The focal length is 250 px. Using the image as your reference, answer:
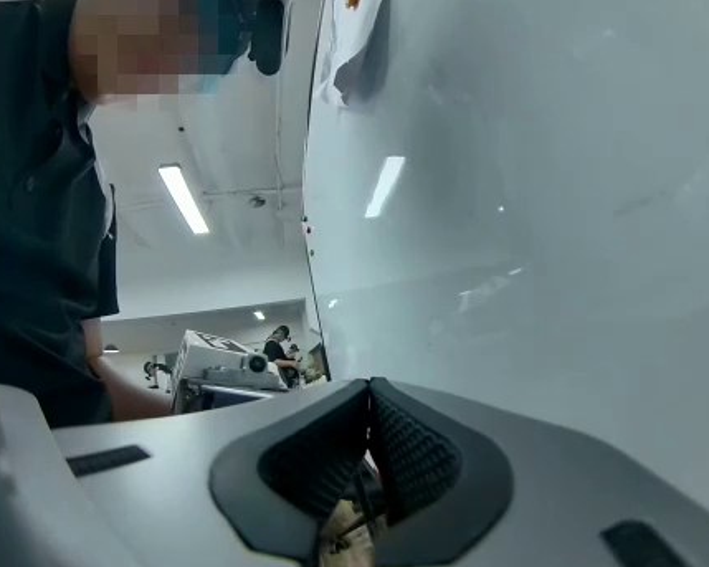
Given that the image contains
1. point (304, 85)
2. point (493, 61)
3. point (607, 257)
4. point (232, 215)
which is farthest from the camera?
point (232, 215)

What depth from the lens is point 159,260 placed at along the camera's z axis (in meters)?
3.480

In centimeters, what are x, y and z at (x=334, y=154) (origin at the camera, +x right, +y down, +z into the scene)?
(-3.7, -22.1, 39.9)

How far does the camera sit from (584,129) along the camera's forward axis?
59mm

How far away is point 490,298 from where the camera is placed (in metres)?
0.128

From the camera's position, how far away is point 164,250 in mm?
3431

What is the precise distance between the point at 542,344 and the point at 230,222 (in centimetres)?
360.2

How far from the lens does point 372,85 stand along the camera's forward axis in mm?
210

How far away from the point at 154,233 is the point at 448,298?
4.063 meters

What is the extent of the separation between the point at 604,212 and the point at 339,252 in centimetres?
43.2

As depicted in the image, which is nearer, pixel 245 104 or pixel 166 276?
pixel 245 104

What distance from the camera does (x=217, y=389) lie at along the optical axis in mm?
180

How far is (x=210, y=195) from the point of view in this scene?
2595mm

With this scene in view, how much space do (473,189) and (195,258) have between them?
4.453 m

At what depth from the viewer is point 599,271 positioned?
6.8cm

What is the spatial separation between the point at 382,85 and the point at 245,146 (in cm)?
247.1

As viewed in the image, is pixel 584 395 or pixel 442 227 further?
pixel 442 227

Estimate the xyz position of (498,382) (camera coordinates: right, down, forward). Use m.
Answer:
(0.083, 0.060, 0.130)

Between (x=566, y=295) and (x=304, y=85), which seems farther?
(x=304, y=85)

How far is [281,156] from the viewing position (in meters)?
2.325

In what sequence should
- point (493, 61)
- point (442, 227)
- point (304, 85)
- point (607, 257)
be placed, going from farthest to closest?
point (304, 85) > point (442, 227) > point (493, 61) > point (607, 257)

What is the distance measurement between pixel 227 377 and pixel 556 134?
0.296 meters

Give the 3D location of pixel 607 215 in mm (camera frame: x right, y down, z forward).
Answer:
(88, -22, 61)
